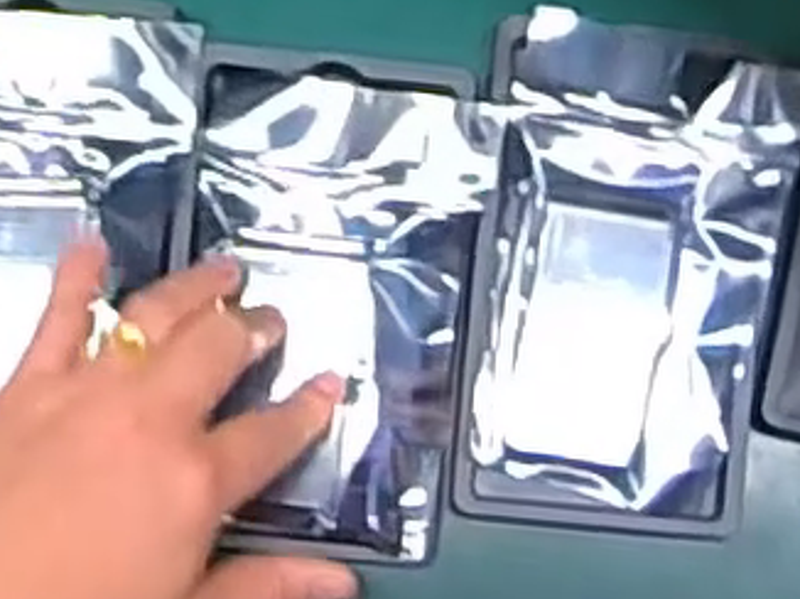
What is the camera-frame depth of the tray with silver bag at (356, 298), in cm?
48.5
